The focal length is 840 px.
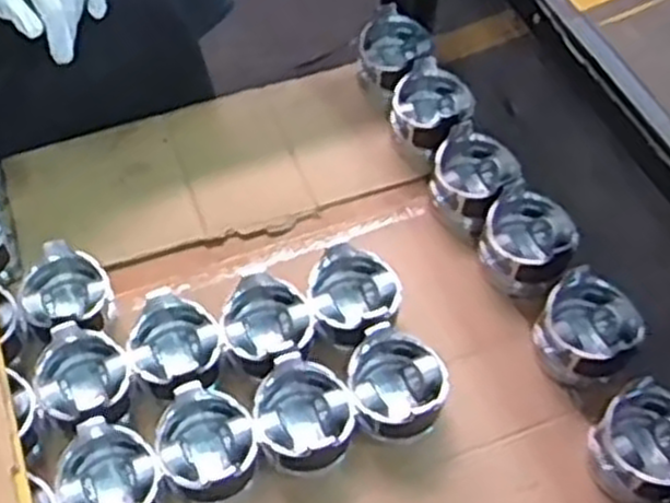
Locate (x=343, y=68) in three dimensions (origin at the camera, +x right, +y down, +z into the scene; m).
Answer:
(0.009, -0.218, 1.013)

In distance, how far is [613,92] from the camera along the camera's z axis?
71.3 cm

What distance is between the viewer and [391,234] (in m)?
0.90

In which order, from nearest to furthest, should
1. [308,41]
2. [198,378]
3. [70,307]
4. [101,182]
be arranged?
[198,378] < [70,307] < [101,182] < [308,41]

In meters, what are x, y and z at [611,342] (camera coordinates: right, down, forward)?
(0.256, 0.086, 0.810)

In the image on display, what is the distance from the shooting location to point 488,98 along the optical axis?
93.0 centimetres

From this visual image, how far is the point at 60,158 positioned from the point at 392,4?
1.394 feet

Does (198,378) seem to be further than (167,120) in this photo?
No

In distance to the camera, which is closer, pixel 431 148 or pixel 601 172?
pixel 601 172

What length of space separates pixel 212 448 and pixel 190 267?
212 millimetres

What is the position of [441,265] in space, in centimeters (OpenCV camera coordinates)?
(10.9, 1.4, 88.5)

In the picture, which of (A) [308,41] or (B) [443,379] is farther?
(A) [308,41]

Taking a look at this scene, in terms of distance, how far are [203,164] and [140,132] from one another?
9.2 cm

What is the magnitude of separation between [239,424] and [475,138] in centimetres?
41.7

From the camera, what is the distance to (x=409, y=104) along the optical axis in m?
0.94

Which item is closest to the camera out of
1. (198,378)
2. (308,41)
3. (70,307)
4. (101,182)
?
(198,378)

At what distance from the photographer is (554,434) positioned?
77.8 centimetres

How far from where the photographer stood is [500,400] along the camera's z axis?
79.4 cm

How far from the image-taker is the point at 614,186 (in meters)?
0.76

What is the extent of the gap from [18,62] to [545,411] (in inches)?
24.85

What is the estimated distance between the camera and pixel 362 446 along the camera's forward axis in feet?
2.53

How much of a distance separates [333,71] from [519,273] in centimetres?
34.6

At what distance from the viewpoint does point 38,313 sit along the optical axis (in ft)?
2.54
